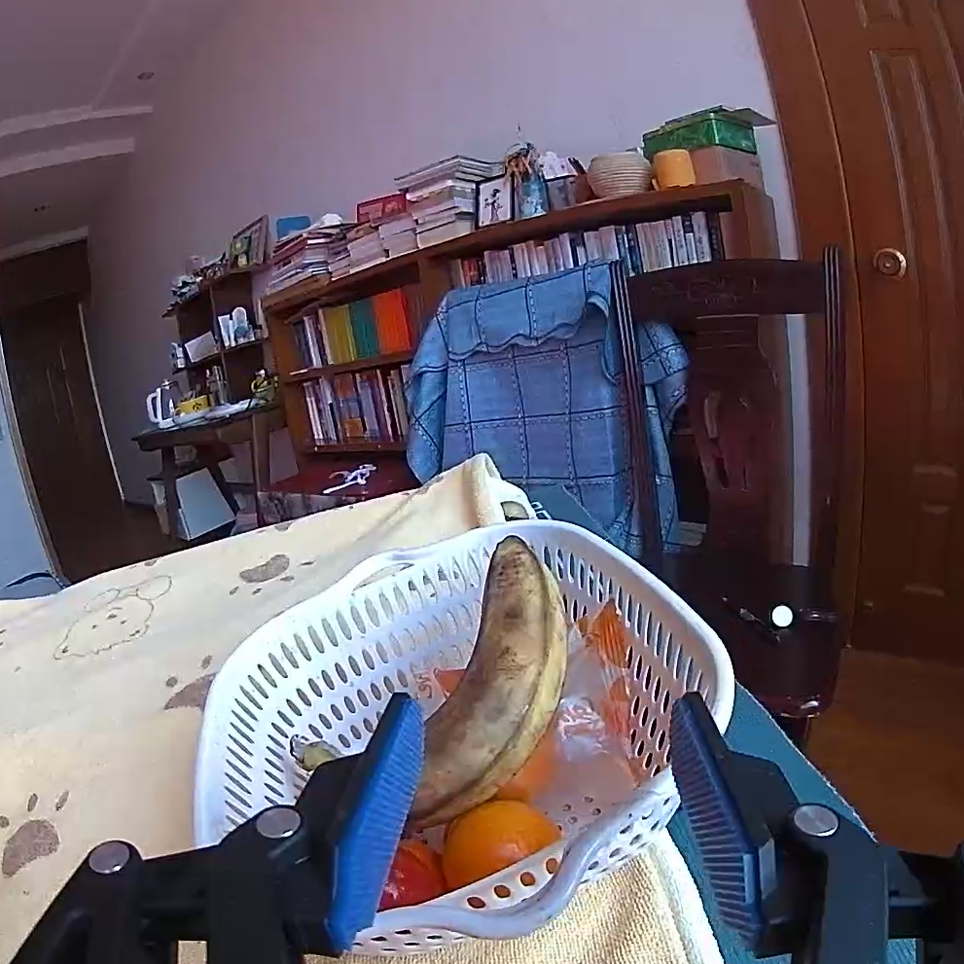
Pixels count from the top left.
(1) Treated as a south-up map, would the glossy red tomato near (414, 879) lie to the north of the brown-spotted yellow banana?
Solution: Yes
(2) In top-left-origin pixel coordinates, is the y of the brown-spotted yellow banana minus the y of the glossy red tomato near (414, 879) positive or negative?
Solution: Negative
